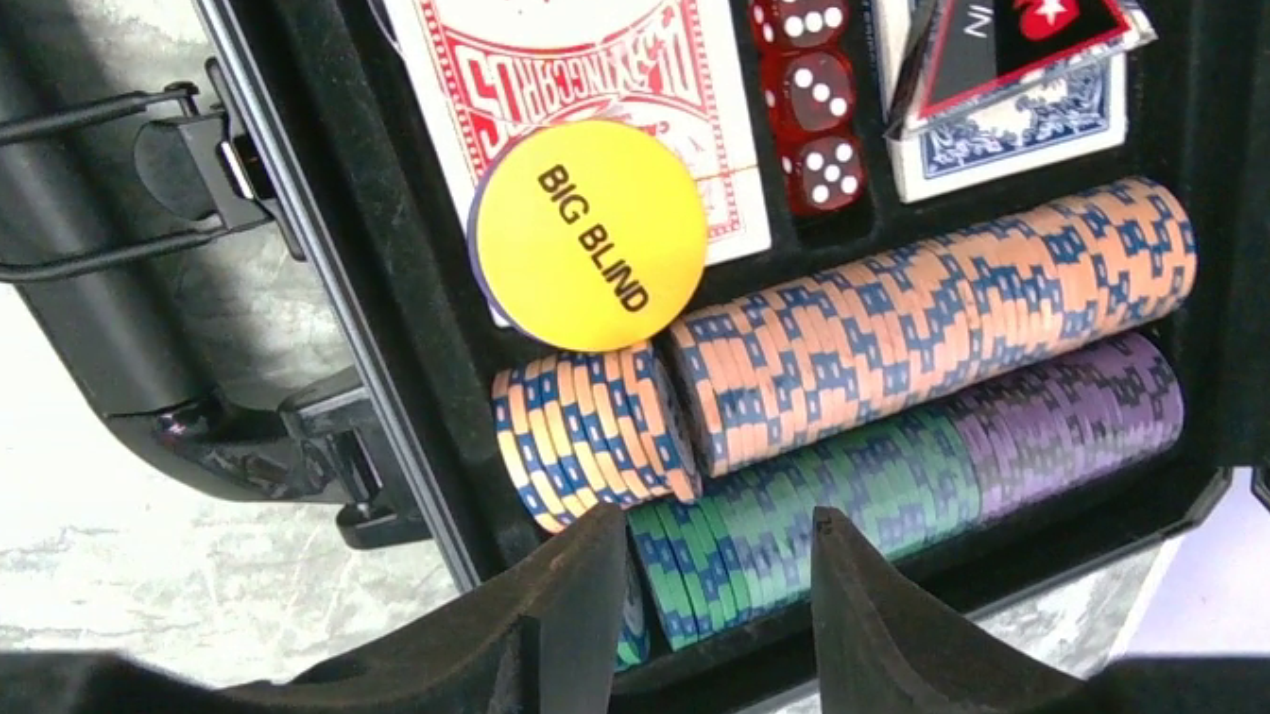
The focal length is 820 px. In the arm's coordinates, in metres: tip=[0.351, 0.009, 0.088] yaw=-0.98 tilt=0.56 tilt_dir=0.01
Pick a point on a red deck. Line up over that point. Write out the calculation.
Red deck: at (573, 55)
Going straight down, the gripper lands at: (667, 442)
Gap right in the image ≈ -0.012 m
Gap up in the image ≈ 0.079 m
Image right, in the arm's axes = (cos(yaw), sin(yaw)) = (cos(-0.98), sin(-0.98)) = (0.557, -0.830)
Image up, in the arm's axes = (-sin(yaw), cos(yaw)) = (0.830, 0.557)
Move = gap right × image right + gap up × image up = -0.012 × (0.557, -0.830) + 0.079 × (0.830, 0.557) = (0.059, 0.054) m
New position = tip + move = (0.351, 0.009) + (0.059, 0.054) = (0.410, 0.063) m
Length of the move = √(0.059² + 0.054²) = 0.080 m
Already lined up (within 0.02 m)? 0.080 ≥ 0.02, so no
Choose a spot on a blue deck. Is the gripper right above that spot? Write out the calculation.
Blue deck: at (1008, 121)
Going straight down, the gripper lands at: (667, 442)
Gap right in the image ≈ 0.093 m
Gap up in the image ≈ 0.064 m
Image right, in the arm's axes = (cos(yaw), sin(yaw)) = (cos(-0.98), sin(-0.98)) = (0.557, -0.830)
Image up, in the arm's axes = (-sin(yaw), cos(yaw)) = (0.830, 0.557)
Move = gap right × image right + gap up × image up = 0.093 × (0.557, -0.830) + 0.064 × (0.830, 0.557) = (0.105, -0.042) m
New position = tip + move = (0.351, 0.009) + (0.105, -0.042) = (0.456, -0.033) m
Length of the move = √(0.105² + (-0.042)²) = 0.113 m
Lined up (within 0.02 m)? 0.113 ≥ 0.02, so no
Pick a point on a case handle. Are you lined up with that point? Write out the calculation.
Case handle: at (89, 259)
Going straight down, the gripper lands at: (667, 442)
Gap right in the image ≈ -0.102 m
Gap up in the image ≈ 0.045 m
Image right, in the arm's axes = (cos(yaw), sin(yaw)) = (cos(-0.98), sin(-0.98)) = (0.557, -0.830)
Image up, in the arm's axes = (-sin(yaw), cos(yaw)) = (0.830, 0.557)
Move = gap right × image right + gap up × image up = -0.102 × (0.557, -0.830) + 0.045 × (0.830, 0.557) = (-0.019, 0.110) m
New position = tip + move = (0.351, 0.009) + (-0.019, 0.110) = (0.332, 0.119) m
Length of the move = √((-0.019)² + 0.110²) = 0.112 m
Lined up (within 0.02 m)? 0.112 ≥ 0.02, so no
